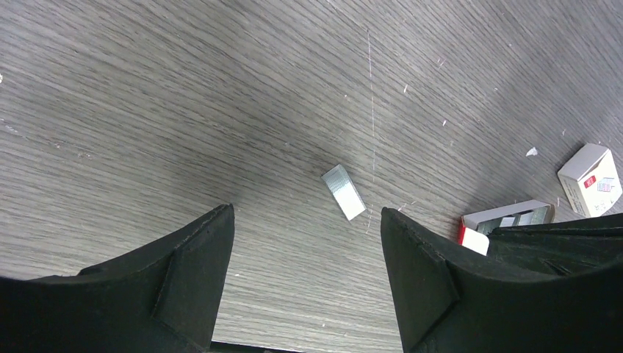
Would the gripper still be short of the box at <587, 174> after advancing 0.034 metres in the direction it points?
Yes

For alignment with the box at <587, 174>, is a left correction of the hand required?
No

